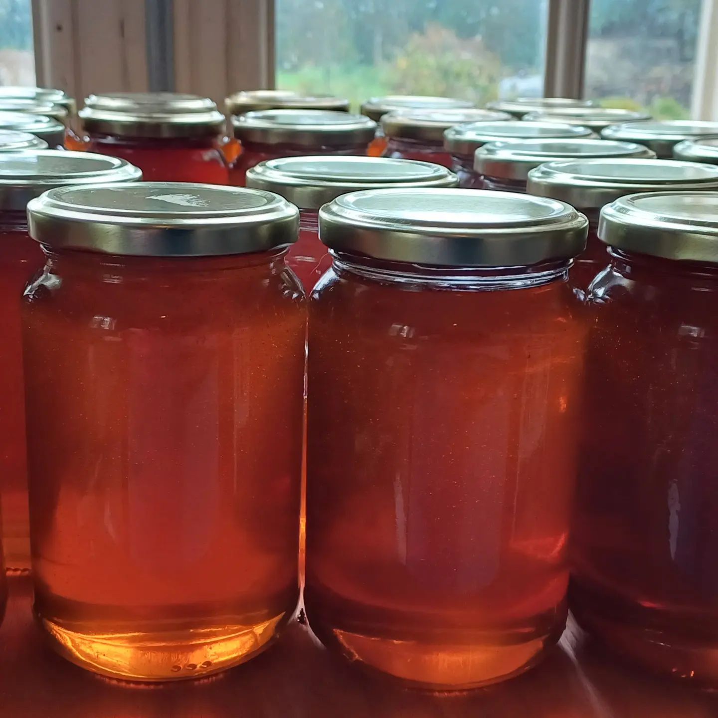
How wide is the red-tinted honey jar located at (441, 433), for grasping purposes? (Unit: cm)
7.4cm.

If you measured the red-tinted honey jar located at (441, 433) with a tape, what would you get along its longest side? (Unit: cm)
13.8cm.

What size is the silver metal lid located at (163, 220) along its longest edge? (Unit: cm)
7.0cm.

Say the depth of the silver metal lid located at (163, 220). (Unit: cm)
36.4cm.

